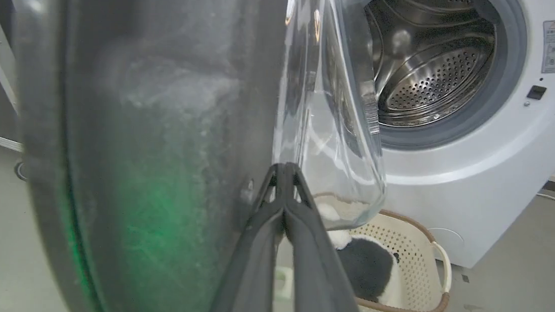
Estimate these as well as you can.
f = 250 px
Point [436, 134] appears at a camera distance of 47.5 centimeters.
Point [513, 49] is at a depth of 35.6 centimeters.
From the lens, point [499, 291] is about 57.4 centimeters away.
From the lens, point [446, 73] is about 70.5 centimeters away.
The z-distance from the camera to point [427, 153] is 49.8 centimeters.
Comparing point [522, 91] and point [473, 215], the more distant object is point [473, 215].
